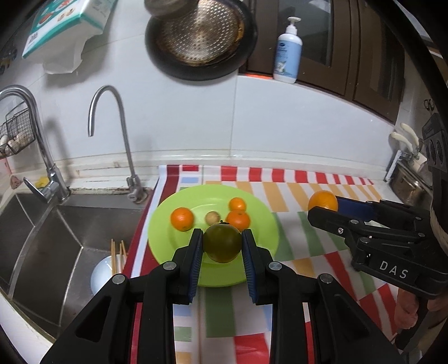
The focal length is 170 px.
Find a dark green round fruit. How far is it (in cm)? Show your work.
Pixel: (223, 239)
Edge pixels: (205, 231), (238, 253)
Size in the image = √((238 - 205)² + (253 - 231)²) = 40 px
Actual size ≈ 2.6 cm
Distance from the camera = focal length · actual size / size in the image = 170 · 2.6 / 40 = 11.1 cm
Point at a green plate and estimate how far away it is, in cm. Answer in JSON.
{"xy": [203, 198], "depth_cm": 34.6}
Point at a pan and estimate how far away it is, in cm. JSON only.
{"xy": [207, 43], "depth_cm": 23.0}
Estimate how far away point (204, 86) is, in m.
0.322
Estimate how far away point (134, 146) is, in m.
0.391
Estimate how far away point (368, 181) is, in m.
0.475
